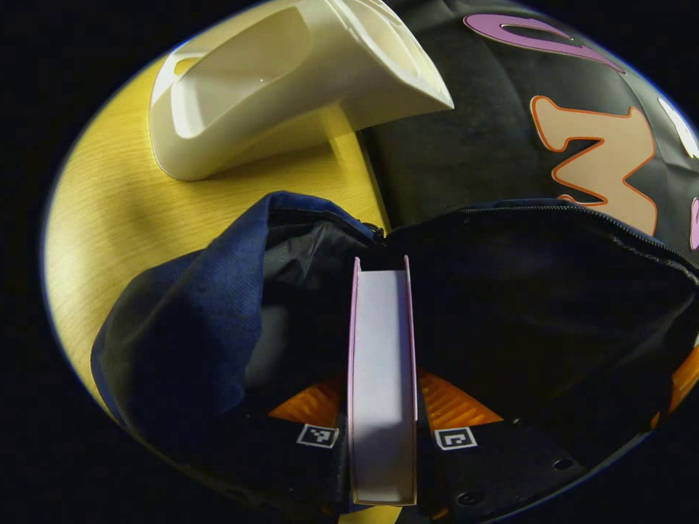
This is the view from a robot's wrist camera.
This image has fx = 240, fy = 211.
1. Which of the book located at <381, 328> and the point at <539, 162> is the camera farther from?
the point at <539, 162>
2. quick q: the point at <317, 431> under 1.4 inches from the cam?
nope
3. Which is the closer of the two, the point at <400, 282> or the point at <480, 134>?
the point at <400, 282>
4. What's the distance from my viewpoint to the point at <484, 155>?
11.7 inches
